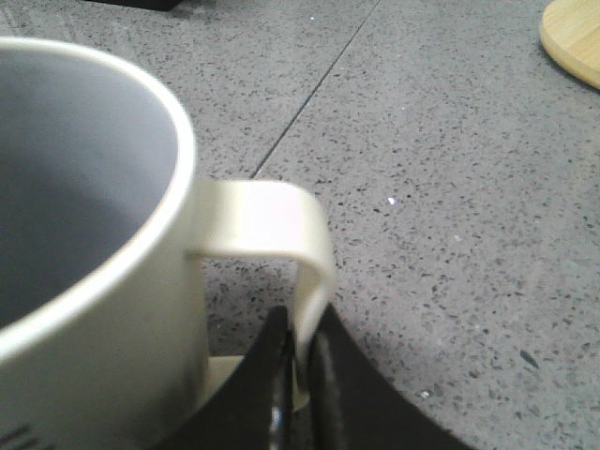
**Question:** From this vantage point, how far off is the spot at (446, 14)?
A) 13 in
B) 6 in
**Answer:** A) 13 in

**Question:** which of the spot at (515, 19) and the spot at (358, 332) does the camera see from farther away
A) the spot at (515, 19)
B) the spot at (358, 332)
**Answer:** A) the spot at (515, 19)

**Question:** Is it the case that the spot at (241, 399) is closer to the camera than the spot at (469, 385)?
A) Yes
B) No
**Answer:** A) Yes

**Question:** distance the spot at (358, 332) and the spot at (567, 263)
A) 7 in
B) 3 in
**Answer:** B) 3 in

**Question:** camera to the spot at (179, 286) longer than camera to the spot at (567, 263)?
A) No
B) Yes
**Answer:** A) No

